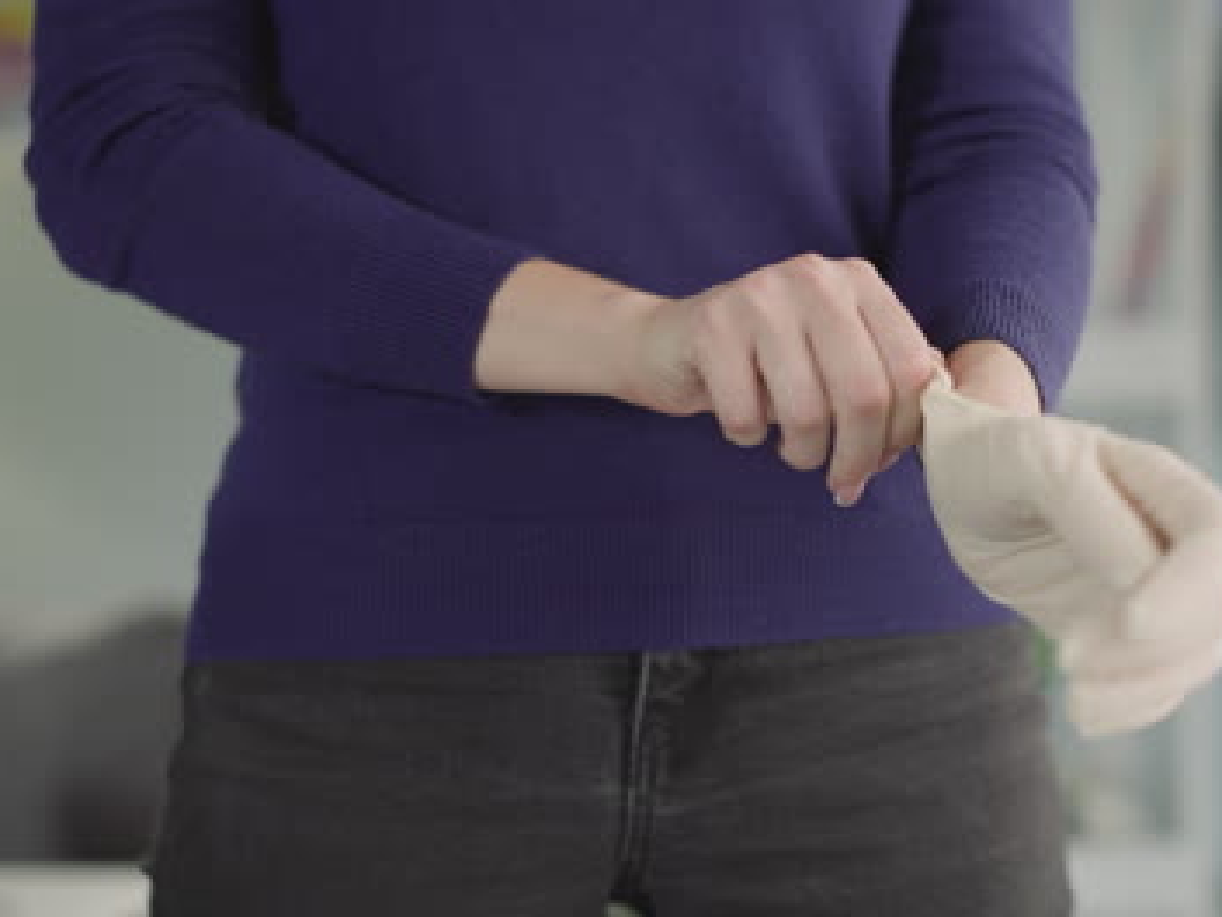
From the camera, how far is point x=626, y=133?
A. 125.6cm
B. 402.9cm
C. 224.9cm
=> A
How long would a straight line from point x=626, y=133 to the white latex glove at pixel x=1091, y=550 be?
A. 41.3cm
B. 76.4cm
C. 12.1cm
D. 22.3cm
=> A
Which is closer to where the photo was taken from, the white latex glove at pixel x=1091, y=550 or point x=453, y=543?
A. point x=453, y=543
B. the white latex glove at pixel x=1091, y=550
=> B
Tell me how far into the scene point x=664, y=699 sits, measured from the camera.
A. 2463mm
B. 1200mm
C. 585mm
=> B
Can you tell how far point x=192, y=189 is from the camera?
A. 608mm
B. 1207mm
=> B
